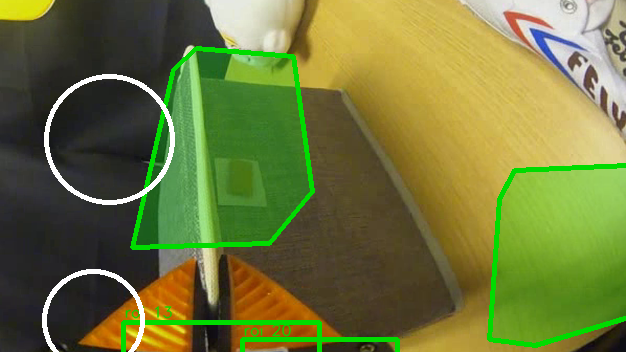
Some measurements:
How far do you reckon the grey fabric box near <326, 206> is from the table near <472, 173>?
Best guess: 113mm.
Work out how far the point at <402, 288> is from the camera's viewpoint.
About 219mm from the camera.
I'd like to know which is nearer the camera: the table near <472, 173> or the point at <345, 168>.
The table near <472, 173> is closer to the camera.
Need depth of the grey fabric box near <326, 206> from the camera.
The camera is 238mm from the grey fabric box near <326, 206>.
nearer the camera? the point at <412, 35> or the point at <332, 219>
The point at <332, 219>, by the look of it.
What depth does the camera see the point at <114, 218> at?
Roughly 857mm from the viewpoint.
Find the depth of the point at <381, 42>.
The point at <381, 42> sits about 306mm away.
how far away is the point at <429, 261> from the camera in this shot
I'd estimate 249mm.
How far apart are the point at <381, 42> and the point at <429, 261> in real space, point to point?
Estimated: 226mm.
